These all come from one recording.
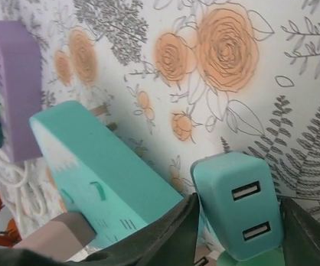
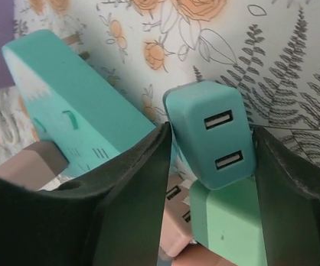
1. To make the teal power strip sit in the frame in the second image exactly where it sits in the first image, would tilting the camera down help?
no
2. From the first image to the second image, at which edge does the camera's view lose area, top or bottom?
top
